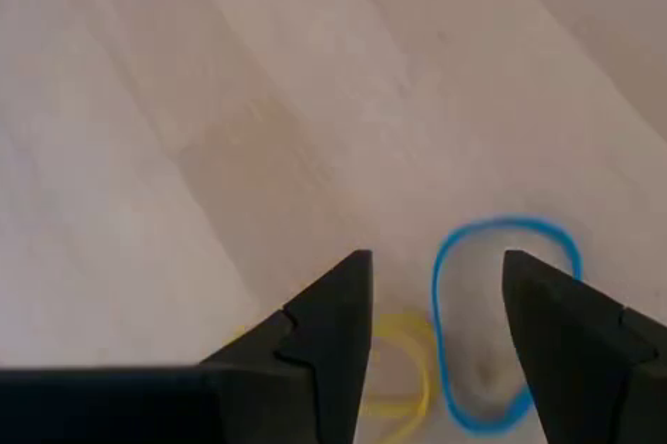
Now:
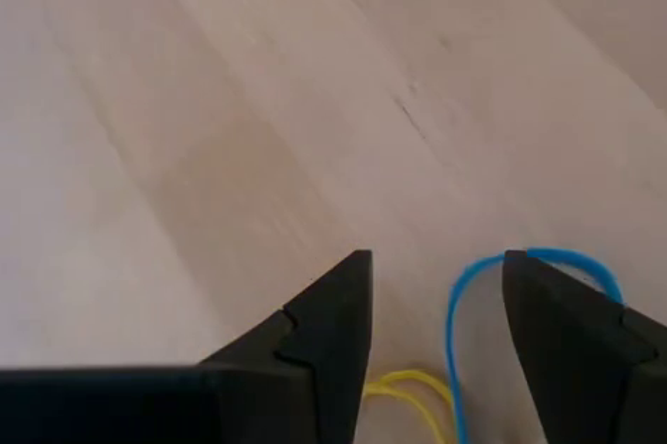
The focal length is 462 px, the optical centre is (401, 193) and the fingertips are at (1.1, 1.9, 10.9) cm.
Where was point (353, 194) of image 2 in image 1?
[357, 171]
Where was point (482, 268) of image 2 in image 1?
[468, 232]
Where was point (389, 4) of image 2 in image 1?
out of view
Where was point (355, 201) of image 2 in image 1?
[358, 177]
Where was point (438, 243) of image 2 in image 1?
[429, 211]
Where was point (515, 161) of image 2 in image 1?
[497, 143]
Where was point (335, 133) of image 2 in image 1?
[342, 117]
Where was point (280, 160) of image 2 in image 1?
[294, 139]
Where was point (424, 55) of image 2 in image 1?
[422, 48]
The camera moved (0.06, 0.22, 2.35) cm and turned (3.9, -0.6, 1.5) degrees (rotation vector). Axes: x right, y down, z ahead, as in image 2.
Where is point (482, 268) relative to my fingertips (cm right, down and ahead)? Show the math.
Same point in image 1: (468, 232)
Lens distortion: small
Corrected for the turn = (468, 232) rotated by (-3.9, 0.6, -1.5) degrees = (475, 262)
Disparity in x = 475 - 482 = -7 px, too small to triangulate
Estimated depth ≈ 13.2 cm
Right of the camera = (x - centre x) * depth / focal length = (482 - 401) * 13.2 / 462 = 2.3 cm
Down from the camera = (y - centre y) * depth / focal length = (268 - 193) * 13.2 / 462 = 2.1 cm
From the fingertips = (right, down, depth) - fingertips = (2.3, 2.1, 13.2) - (1.1, 1.9, 10.9) = (1.2, 0.2, 2.3) cm
Between the fingers? no
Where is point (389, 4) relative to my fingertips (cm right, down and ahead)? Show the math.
Same point in image 1: out of view, so can't triangulate
Estimated depth ≈ 15.4 cm
Right of the camera = (x - centre x) * depth / focal length = (389 - 401) * 15.4 / 462 = -0.4 cm
Down from the camera = (y - centre y) * depth / focal length = (4 - 193) * 15.4 / 462 = -6.3 cm
From the fingertips = (right, down, depth) - fingertips = (-0.4, -6.3, 15.4) - (1.1, 1.9, 10.9) = (-1.5, -8.2, 4.5) cm
Between the fingers? no
